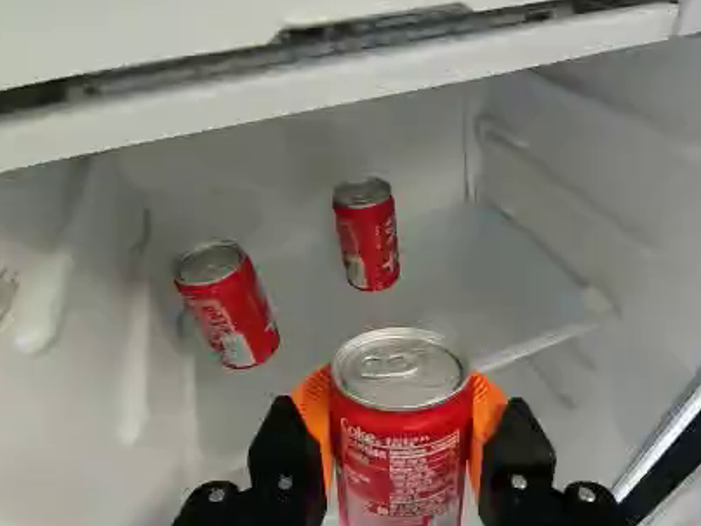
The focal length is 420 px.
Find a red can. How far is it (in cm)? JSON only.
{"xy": [218, 283], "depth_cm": 30.4}
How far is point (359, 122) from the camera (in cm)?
46.0
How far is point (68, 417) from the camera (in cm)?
19.4
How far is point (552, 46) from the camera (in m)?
0.200
